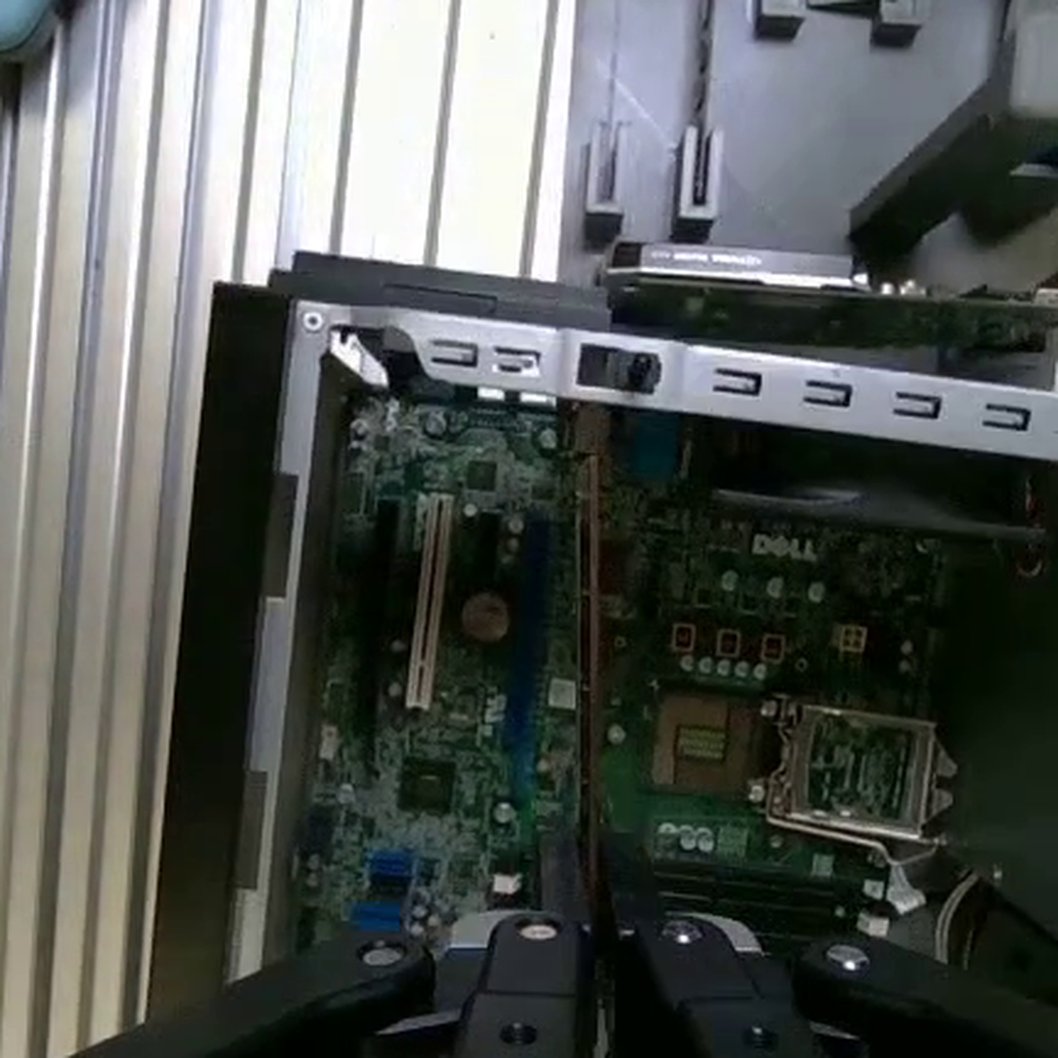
Can you estimate how wide the processor socket actually is?
About 6.0 cm
